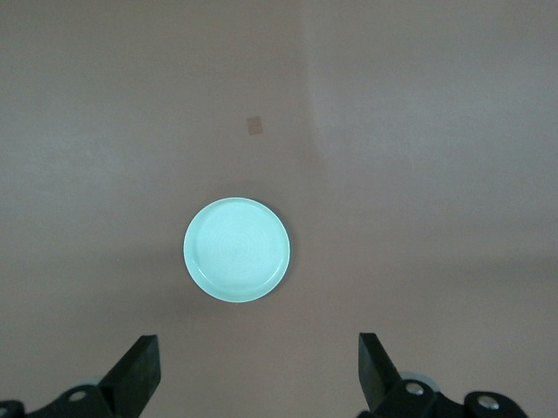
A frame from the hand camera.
The sideways correction needed to align the end effector with the plate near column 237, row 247 is 3 inches to the left.
